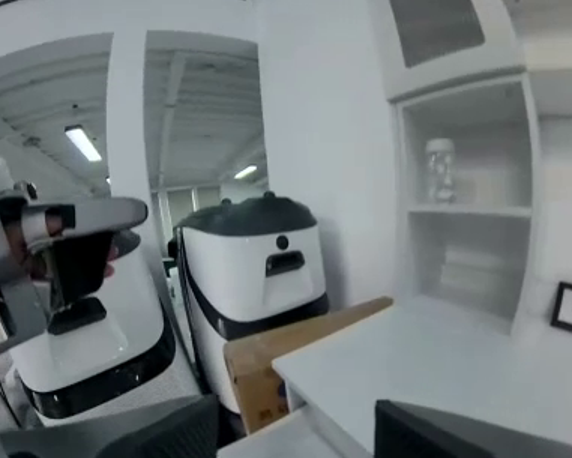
Of point [323, 298] and point [455, 108], which is a longer way from the camera? Point [323, 298].
which one closer to camera, point [286, 87] or point [258, 419]? Point [258, 419].
Range to point [419, 188]? No need to be exact. 494 millimeters.
Quick check: how far is point [325, 104] from point [455, 108]? No need to be exact. 705 millimeters.
So how far away from us is point [209, 320] in this picture? No need to be exact. 759 millimeters.
What's the depth to point [325, 104]? No need to be exact. 1041 millimeters.
What's the as-the-crow-flies distance from point [419, 188] to point [258, 419]? No need to be exact. 691 millimeters.
